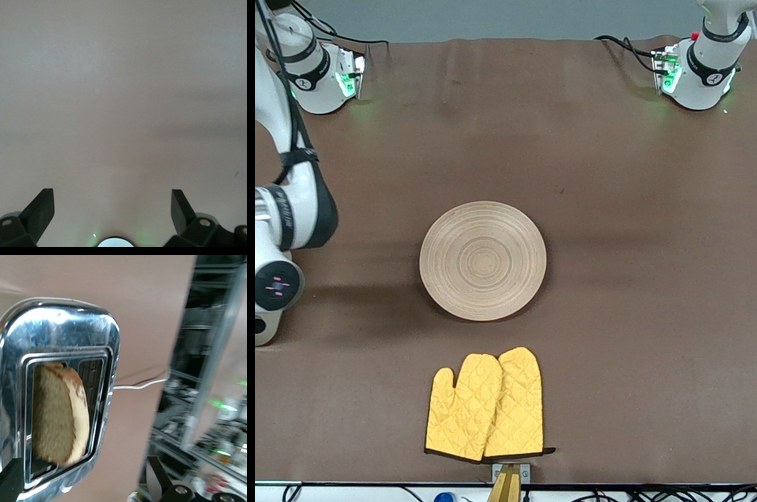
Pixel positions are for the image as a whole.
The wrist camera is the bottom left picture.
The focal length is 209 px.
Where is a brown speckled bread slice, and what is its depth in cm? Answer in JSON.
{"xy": [59, 414], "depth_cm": 20.7}
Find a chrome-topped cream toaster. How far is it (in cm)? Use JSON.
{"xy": [6, 384], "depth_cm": 17.2}
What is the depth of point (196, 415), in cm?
142.5
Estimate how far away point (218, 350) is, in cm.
124.5
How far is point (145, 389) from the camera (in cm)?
71.0
